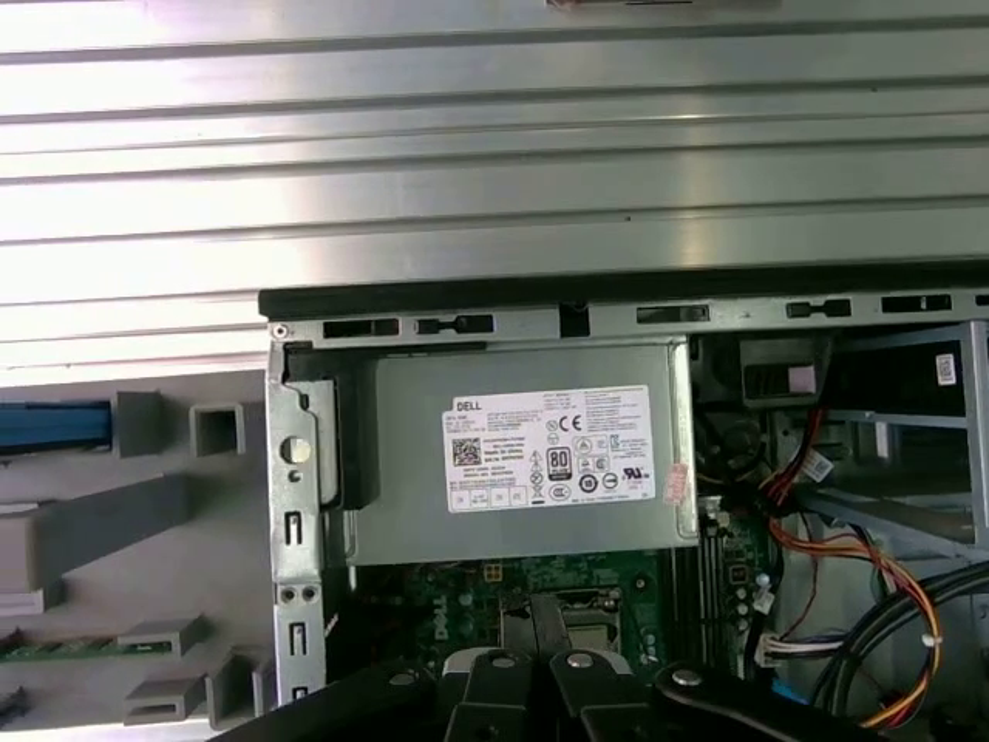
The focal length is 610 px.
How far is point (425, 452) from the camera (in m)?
0.226
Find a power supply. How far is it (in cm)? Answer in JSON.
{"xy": [527, 449], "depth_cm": 22.7}
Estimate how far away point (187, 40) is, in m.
0.385
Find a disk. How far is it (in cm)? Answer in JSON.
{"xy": [54, 427], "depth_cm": 29.6}
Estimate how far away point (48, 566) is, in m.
0.243
